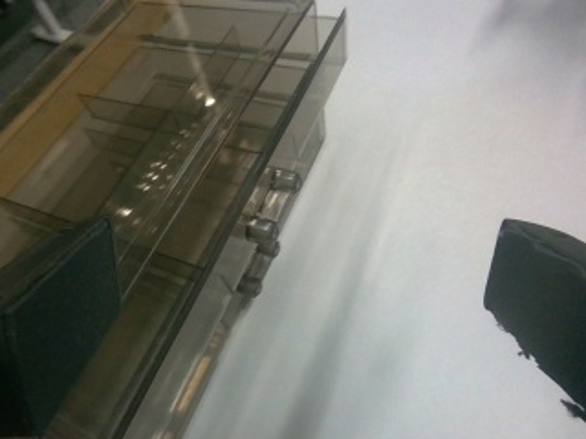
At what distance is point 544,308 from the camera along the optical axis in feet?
0.260

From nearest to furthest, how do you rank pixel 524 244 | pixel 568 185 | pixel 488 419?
pixel 524 244 < pixel 488 419 < pixel 568 185

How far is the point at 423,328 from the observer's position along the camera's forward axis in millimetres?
217

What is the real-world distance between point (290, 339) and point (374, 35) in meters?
0.273

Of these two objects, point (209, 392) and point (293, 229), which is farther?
point (293, 229)

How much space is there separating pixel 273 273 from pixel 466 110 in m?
0.185

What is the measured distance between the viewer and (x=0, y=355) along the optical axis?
0.179 feet

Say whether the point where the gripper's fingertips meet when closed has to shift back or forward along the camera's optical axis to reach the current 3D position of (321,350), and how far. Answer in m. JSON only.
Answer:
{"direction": "forward", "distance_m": 0.101}

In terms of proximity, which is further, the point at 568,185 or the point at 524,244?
the point at 568,185

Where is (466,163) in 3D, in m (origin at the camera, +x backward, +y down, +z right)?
(-0.271, -0.037, 0.114)

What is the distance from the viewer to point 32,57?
4.948 ft

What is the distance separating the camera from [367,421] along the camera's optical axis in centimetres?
19.5

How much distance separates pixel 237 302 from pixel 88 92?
0.154 meters

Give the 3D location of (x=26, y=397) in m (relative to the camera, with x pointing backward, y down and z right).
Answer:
(-0.058, 0.027, -0.041)

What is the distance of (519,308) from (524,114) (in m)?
0.250

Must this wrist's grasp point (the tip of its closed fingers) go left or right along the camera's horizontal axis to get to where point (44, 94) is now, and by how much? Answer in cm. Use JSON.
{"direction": "left", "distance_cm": 13.8}

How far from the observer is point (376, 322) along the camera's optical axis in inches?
8.66

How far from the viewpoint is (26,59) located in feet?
4.944

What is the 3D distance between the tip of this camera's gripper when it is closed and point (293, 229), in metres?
0.142

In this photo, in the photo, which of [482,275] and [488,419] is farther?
[482,275]

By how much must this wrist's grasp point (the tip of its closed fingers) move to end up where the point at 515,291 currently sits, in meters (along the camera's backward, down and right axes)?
(0.027, 0.008, 0.045)

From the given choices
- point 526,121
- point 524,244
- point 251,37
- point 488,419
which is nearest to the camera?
point 524,244

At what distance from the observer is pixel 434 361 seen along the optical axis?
207 mm

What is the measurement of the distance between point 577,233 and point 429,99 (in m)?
0.133

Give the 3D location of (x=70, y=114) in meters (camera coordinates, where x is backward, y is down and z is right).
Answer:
(-0.221, -0.061, -0.129)

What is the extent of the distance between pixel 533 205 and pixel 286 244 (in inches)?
5.97

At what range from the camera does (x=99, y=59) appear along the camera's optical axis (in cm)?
23.4
